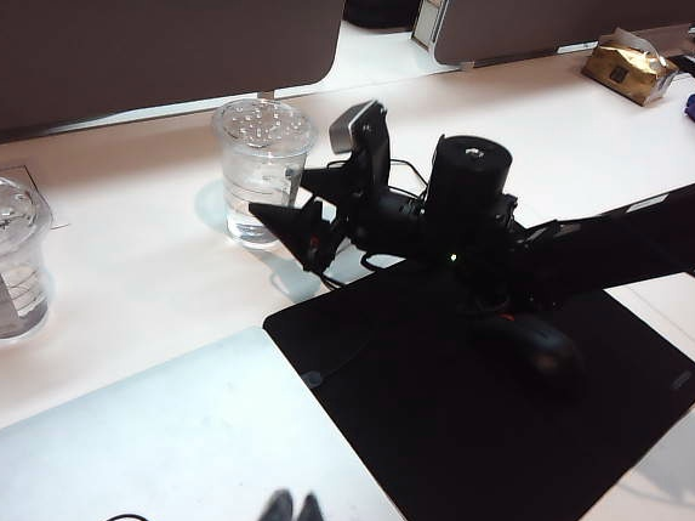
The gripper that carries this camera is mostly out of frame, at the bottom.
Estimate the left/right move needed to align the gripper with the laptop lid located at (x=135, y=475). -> left by 136 millimeters
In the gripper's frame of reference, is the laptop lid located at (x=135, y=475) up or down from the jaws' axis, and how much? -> down by 206 millimeters
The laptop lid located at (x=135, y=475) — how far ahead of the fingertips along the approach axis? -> approximately 198 millimeters
